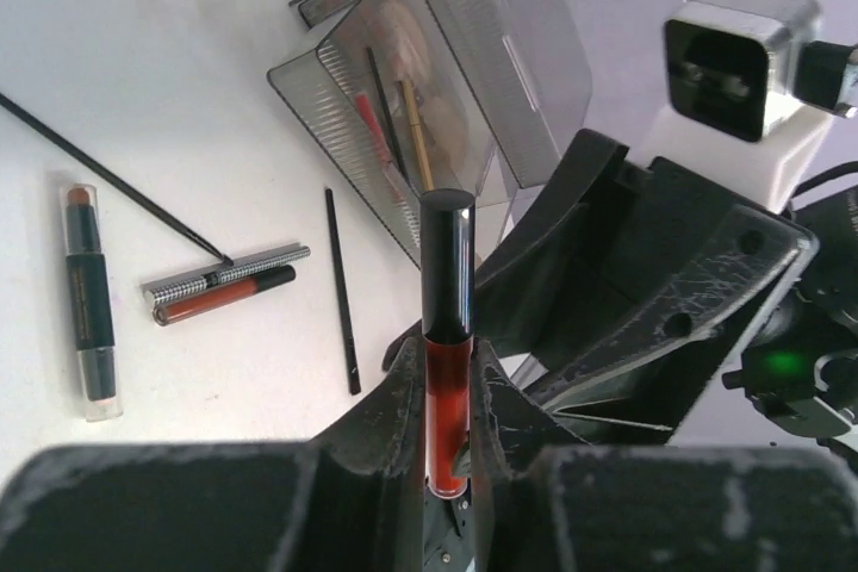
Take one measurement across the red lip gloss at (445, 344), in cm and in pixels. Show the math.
Actual span ≈ 1.2 cm
Opposite edges: (426, 344), (472, 344)
Span in pixels = 472 − 426 = 46 px
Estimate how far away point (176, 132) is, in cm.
32.4
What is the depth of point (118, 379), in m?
0.277
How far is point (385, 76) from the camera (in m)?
0.451
